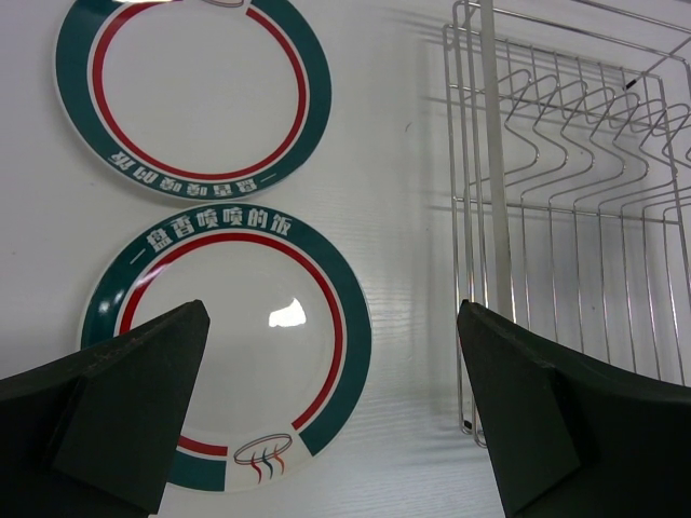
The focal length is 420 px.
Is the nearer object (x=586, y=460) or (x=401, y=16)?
(x=586, y=460)

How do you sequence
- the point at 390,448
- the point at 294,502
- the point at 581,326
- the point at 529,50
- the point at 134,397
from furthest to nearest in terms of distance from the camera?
the point at 529,50 > the point at 581,326 > the point at 390,448 > the point at 294,502 > the point at 134,397

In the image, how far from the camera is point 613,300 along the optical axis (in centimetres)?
42.5

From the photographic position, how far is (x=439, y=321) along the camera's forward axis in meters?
0.36

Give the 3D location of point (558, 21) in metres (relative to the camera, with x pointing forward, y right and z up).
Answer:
(0.467, 0.233, 0.266)

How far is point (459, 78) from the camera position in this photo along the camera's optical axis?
0.40 meters

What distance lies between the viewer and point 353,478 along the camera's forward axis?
31.9 centimetres

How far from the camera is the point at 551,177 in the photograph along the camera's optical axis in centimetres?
42.6

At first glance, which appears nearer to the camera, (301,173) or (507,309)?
(507,309)

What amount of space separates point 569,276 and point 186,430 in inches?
14.35

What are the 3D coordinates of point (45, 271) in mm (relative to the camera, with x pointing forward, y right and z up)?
(279, -202, -8)

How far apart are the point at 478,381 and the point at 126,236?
0.27 metres

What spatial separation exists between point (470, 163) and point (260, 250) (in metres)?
0.21

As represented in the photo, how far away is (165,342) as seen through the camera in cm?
11.5

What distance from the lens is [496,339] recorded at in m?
0.11

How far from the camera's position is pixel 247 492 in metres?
0.29

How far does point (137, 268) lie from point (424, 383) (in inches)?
9.32

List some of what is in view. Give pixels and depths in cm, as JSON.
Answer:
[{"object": "rack", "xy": [572, 194], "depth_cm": 43.1}]
